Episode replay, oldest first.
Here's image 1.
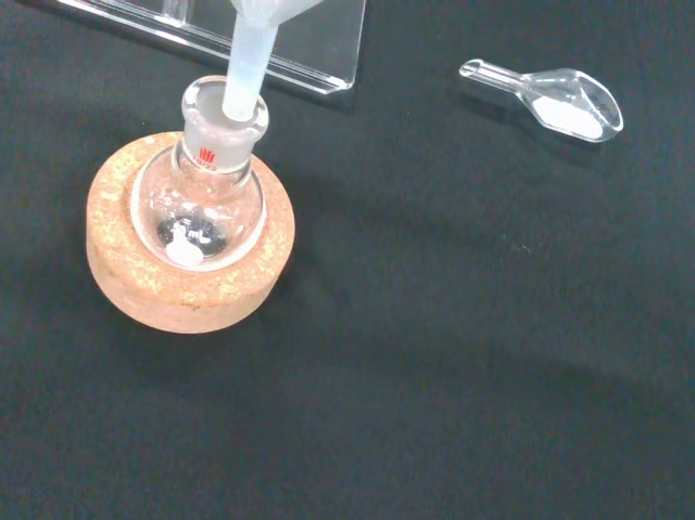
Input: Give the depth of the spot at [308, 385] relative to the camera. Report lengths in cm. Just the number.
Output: 27.5
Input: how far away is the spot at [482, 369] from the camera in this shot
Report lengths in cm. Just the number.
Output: 30.8
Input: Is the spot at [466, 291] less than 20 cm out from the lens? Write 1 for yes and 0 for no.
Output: 0
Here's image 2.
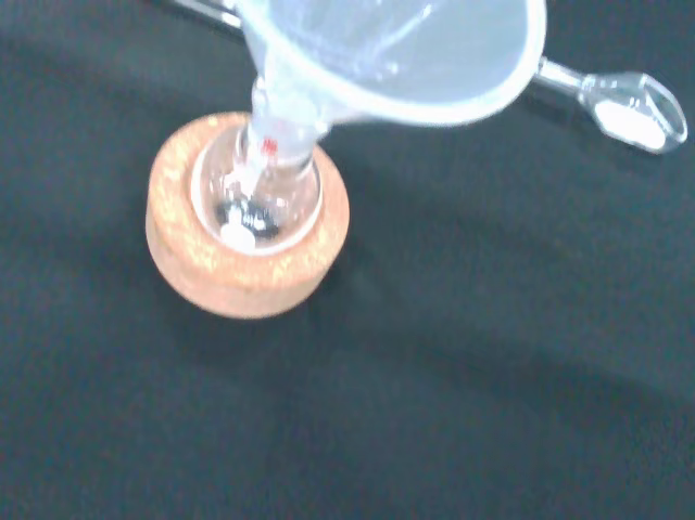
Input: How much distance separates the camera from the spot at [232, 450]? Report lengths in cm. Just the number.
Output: 24.6
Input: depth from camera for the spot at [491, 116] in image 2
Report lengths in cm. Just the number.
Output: 36.8
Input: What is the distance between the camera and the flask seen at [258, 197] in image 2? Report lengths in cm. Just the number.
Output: 24.6
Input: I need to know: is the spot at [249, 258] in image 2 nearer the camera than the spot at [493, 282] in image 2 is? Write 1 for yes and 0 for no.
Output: 1
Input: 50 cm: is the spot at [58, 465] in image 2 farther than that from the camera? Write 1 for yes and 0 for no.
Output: 0
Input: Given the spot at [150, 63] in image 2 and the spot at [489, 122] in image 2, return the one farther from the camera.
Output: spot at [489, 122] in image 2
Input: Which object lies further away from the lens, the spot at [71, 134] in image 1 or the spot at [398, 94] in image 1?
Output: spot at [398, 94] in image 1
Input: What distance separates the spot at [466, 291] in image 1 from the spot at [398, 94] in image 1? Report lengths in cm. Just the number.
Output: 12.1
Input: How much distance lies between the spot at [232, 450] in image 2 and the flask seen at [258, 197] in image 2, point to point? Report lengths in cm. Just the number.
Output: 9.5
